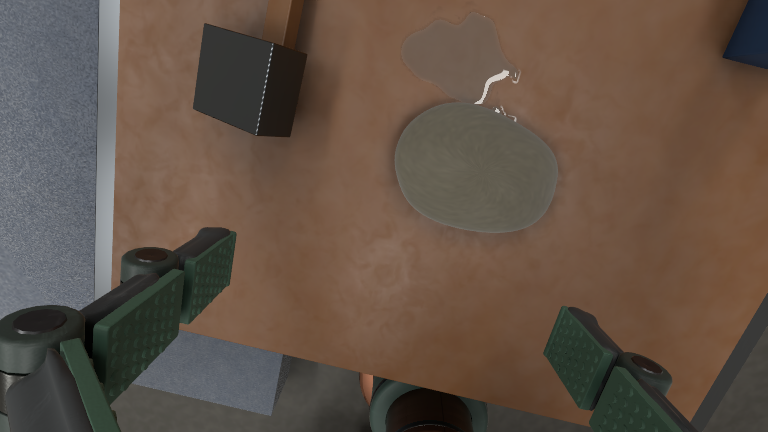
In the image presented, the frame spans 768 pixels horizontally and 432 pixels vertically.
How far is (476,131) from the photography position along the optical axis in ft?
1.601

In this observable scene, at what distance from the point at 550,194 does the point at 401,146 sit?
20.4 cm

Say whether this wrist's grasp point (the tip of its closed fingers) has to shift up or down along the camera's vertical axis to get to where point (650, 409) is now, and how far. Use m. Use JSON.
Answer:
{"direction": "down", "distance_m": 0.021}

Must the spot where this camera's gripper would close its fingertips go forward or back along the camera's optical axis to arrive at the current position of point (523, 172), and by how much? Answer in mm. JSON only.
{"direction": "forward", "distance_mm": 325}

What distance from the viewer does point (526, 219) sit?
1.688ft

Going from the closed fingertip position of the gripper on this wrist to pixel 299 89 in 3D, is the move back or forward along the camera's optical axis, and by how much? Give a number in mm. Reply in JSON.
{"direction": "forward", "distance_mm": 303}

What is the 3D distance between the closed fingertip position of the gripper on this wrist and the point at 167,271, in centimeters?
8.7

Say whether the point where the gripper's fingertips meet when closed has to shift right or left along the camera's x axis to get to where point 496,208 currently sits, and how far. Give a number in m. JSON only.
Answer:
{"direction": "right", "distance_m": 0.137}

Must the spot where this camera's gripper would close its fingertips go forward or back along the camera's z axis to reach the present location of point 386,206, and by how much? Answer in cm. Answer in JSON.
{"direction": "forward", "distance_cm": 39.1}

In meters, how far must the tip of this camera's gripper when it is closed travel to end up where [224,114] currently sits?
0.379

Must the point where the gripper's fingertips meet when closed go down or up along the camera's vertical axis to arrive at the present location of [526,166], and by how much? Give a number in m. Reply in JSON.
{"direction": "up", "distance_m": 0.095}

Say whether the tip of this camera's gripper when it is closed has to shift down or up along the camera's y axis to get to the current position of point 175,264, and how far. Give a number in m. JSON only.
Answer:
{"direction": "up", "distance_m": 0.018}

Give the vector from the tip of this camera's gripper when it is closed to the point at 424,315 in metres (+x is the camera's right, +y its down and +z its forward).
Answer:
(0.057, 0.119, 0.439)

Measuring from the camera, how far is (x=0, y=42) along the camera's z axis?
712 mm

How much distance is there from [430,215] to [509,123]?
0.152 m

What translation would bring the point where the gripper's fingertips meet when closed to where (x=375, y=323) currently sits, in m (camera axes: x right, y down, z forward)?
(-0.018, 0.133, 0.447)

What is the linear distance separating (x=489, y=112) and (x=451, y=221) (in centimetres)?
14.5

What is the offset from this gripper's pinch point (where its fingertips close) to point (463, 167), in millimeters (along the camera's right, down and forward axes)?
(92, -92, 315)

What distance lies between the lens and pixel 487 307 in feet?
1.961

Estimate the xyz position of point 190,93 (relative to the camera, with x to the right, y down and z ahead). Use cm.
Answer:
(-25.7, -16.3, 52.9)
